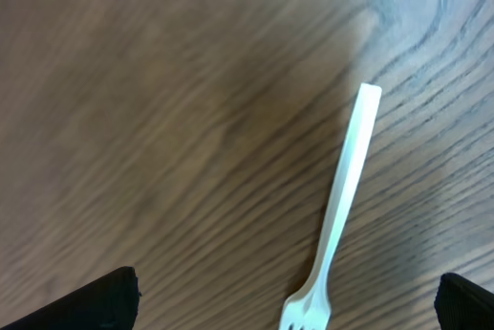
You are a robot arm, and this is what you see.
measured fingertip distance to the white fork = 10.0 centimetres.
